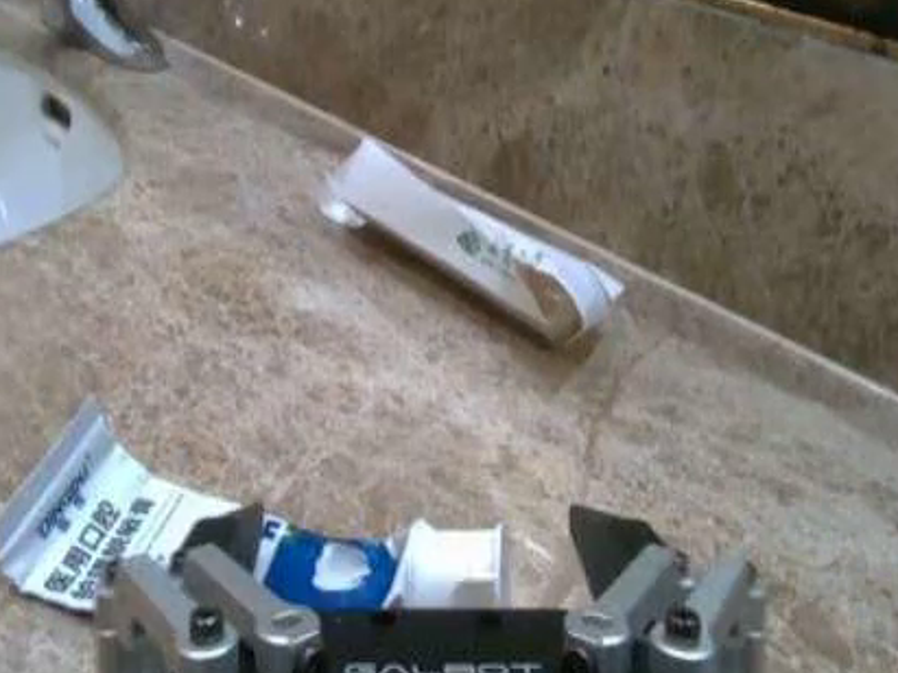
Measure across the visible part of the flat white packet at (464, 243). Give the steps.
True size ≈ 16.0 cm
Endpoints: (335, 170), (601, 321)
Size in pixels = sqrt((601 - 335)^2 + (321 - 170)^2) = 306 px
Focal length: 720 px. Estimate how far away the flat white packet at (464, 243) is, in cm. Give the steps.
Distance from the camera = focal length * true size / size in pixels = 720 * 16.0 / 306 = 37.6 cm
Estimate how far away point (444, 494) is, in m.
0.267
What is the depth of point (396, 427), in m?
0.292
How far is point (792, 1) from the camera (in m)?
0.373
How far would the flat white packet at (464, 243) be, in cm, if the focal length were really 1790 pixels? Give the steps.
Distance from the camera = focal length * true size / size in pixels = 1790 * 16.0 / 306 = 93.6 cm
